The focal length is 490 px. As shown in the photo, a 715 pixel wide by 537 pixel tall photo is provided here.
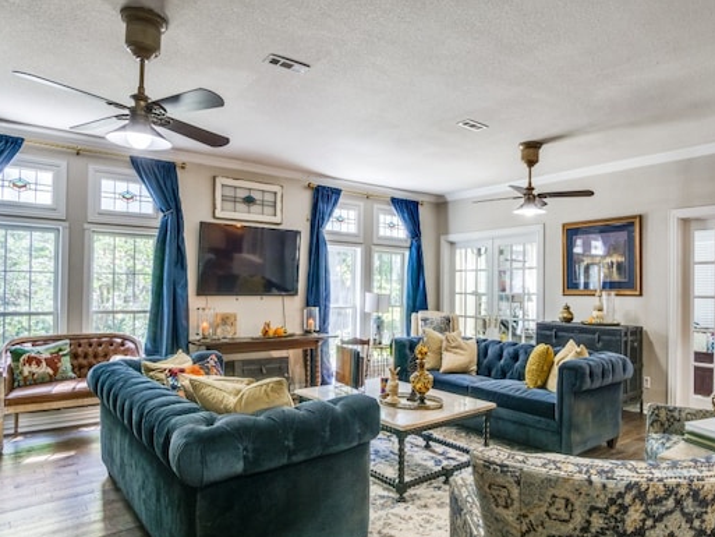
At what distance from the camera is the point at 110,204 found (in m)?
5.24

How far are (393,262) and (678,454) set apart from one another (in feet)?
18.1

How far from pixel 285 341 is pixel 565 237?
3.61 m

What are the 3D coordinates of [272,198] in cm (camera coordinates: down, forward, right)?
(-85, 619, -104)

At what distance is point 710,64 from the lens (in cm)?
300

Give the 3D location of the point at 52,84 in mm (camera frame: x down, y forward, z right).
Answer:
(-906, 2574, -1502)

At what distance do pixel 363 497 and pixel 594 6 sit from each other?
2675 mm

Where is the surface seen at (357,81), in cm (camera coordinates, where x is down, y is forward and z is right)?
(-130, 348, 1)

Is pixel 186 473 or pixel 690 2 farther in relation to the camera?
pixel 690 2

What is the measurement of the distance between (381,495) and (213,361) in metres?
1.75

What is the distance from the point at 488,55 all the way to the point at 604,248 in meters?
3.47

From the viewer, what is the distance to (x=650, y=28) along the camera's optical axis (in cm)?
261

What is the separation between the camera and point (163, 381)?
3078mm

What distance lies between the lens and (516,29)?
2691 mm

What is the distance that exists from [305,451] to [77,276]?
3.93m

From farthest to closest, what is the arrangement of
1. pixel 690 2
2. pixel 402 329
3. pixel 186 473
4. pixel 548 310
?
pixel 402 329 > pixel 548 310 > pixel 690 2 > pixel 186 473

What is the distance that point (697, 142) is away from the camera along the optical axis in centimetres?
460

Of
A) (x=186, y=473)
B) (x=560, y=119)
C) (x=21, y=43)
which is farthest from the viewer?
(x=560, y=119)

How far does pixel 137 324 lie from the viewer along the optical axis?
536cm

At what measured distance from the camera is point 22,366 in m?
4.34

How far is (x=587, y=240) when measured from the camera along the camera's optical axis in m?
5.72

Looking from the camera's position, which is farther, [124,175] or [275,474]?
[124,175]

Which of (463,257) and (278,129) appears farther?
(463,257)
